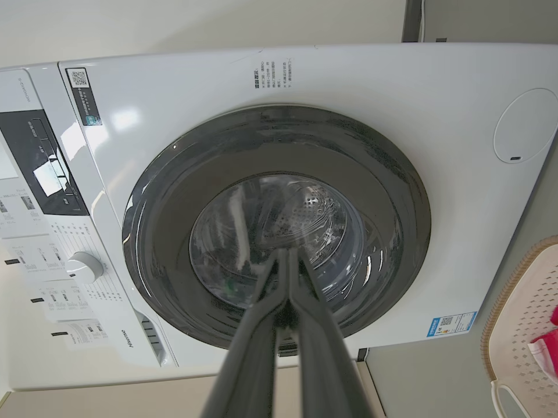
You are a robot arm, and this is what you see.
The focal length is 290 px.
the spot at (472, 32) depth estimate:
24.6 in
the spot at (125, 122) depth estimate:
15.8 in
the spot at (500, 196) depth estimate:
19.2 in
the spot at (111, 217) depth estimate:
18.3 in
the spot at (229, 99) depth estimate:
15.9 in
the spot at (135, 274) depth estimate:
18.9 in
